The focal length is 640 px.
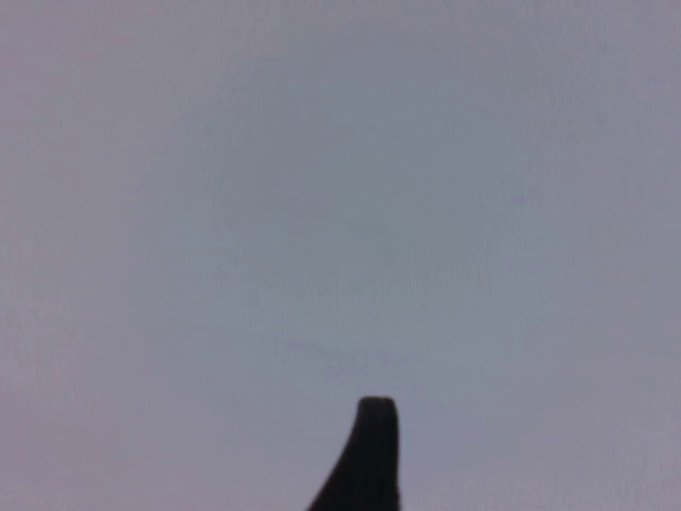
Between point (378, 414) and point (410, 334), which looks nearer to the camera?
point (378, 414)

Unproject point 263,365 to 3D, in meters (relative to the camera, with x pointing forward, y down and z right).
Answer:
(0.310, 0.049, -0.033)

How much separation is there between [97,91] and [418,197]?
0.154 m

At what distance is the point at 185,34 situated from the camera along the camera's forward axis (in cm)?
28.8

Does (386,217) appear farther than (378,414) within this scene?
Yes

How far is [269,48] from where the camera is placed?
0.285 metres

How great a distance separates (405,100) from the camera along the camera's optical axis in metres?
0.281

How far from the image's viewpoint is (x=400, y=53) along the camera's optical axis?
27.8 centimetres

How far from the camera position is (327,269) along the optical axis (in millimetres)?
297

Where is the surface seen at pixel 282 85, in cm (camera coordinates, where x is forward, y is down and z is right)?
(28.7, -7.9, -2.2)

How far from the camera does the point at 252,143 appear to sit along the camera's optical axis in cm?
29.3

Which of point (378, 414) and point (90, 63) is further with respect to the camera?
point (90, 63)

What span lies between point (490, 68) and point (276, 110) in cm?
9.4

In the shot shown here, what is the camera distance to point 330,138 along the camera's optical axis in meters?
0.288

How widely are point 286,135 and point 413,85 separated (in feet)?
0.196

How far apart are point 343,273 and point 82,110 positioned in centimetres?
14.1

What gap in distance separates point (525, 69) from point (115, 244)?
0.663 ft

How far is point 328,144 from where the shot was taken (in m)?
0.288

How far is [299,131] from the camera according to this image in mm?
289

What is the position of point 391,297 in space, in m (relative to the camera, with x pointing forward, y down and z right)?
(0.295, 0.015, 0.027)
